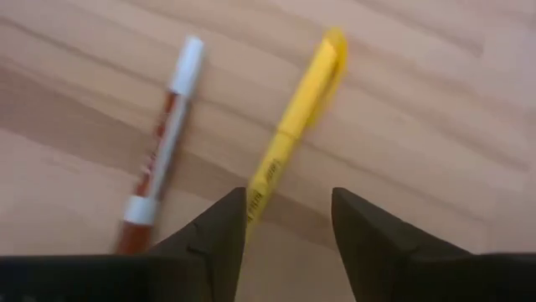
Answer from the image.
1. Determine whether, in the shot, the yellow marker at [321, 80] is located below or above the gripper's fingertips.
above
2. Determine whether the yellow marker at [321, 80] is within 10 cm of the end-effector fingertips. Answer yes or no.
yes
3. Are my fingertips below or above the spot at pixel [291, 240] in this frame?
above
